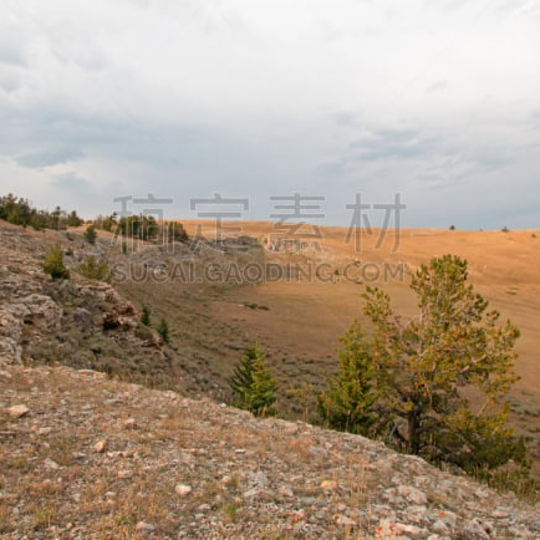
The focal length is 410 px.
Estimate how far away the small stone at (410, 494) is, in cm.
468.0
